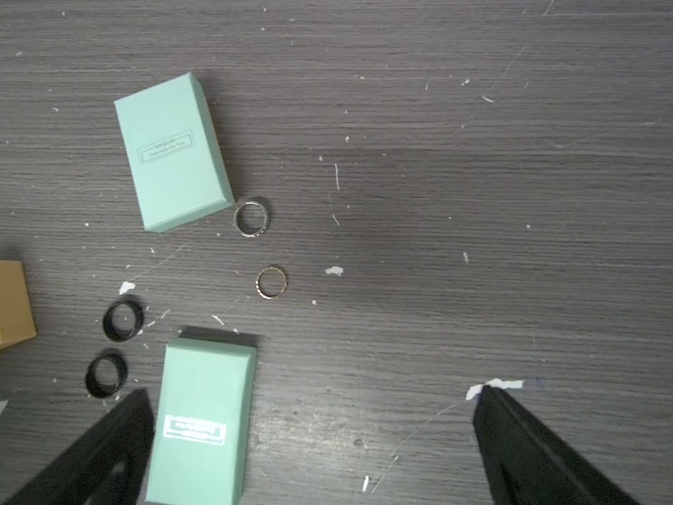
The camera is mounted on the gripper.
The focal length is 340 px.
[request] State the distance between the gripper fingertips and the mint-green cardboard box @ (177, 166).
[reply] 15.7 cm
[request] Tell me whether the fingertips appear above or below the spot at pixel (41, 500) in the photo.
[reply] above
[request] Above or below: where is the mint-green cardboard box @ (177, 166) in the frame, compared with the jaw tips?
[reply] above
